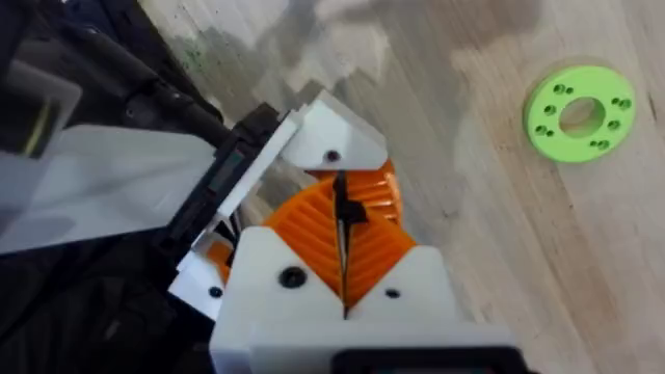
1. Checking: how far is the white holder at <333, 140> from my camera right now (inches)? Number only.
8.4
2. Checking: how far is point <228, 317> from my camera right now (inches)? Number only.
4.7
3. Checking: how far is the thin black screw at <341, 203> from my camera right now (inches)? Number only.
7.1
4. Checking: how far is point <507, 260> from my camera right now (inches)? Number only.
16.7
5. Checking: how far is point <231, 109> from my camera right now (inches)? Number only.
15.8
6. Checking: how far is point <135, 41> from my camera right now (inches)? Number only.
14.9
